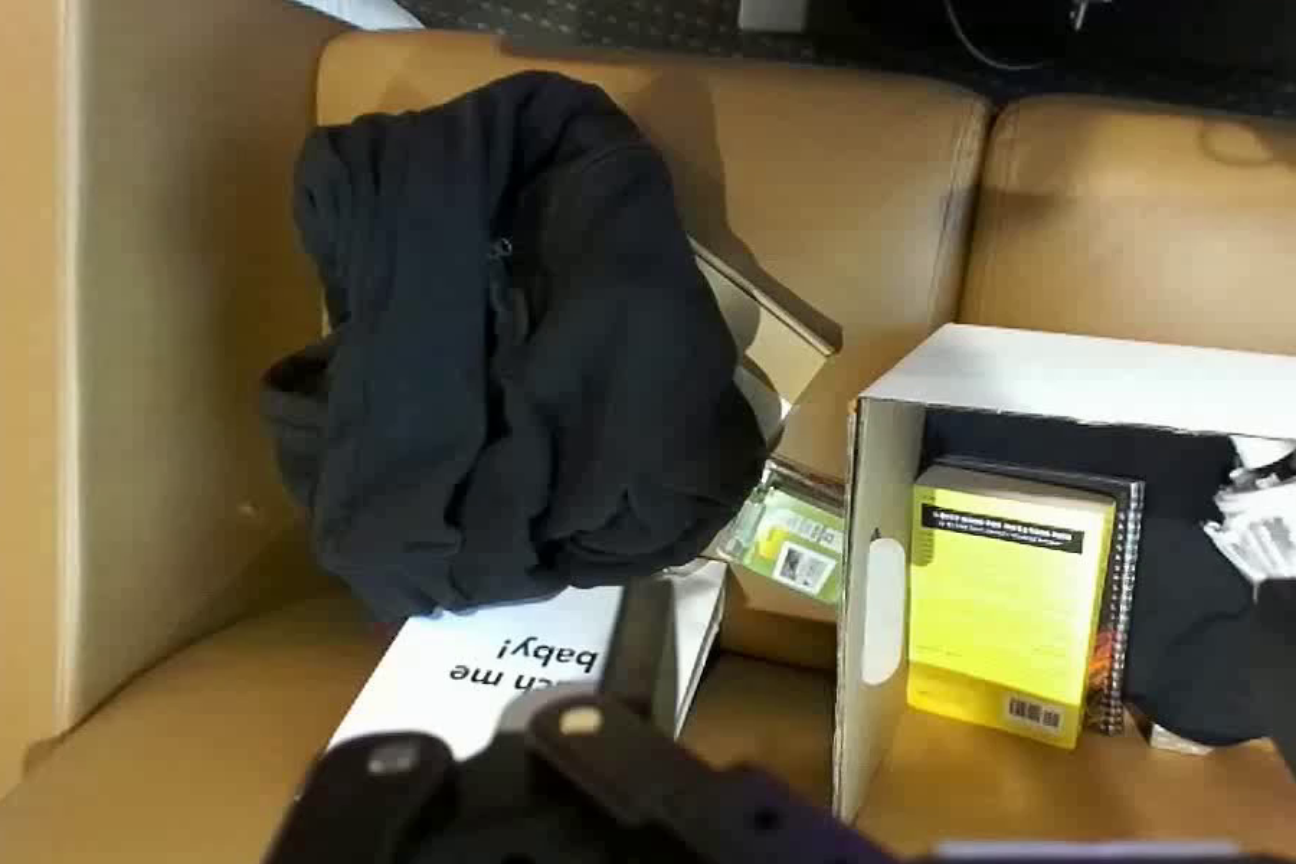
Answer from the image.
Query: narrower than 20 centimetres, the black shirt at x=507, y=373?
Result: No.
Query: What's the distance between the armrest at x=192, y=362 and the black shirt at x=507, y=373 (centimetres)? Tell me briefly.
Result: roughly 28.1 centimetres
